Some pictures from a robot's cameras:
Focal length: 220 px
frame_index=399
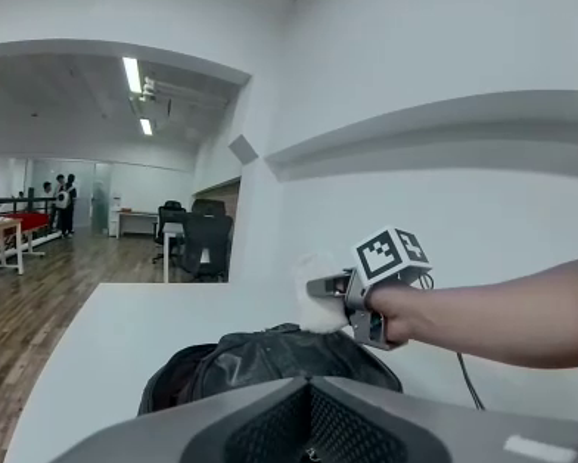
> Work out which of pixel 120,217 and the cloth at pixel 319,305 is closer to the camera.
The cloth at pixel 319,305
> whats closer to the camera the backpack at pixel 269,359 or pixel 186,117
The backpack at pixel 269,359
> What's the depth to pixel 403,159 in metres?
0.811 metres
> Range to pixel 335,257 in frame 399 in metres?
1.075 metres
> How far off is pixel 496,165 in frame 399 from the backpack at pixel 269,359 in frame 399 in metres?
0.793 metres
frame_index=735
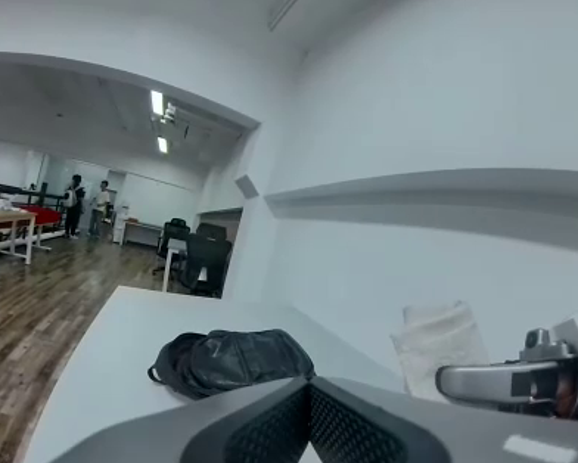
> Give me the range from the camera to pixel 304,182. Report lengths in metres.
1.364 metres
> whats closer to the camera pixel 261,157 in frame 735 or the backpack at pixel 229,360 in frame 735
The backpack at pixel 229,360 in frame 735
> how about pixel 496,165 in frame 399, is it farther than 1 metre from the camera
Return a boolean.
False
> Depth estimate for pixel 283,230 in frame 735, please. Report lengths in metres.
1.772 metres
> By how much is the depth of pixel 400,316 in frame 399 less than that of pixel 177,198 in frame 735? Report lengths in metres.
5.297 metres
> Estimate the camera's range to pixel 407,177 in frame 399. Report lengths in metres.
0.784 metres
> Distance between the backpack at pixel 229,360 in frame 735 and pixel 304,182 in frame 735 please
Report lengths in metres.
1.107 metres
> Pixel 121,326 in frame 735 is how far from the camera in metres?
0.578 metres
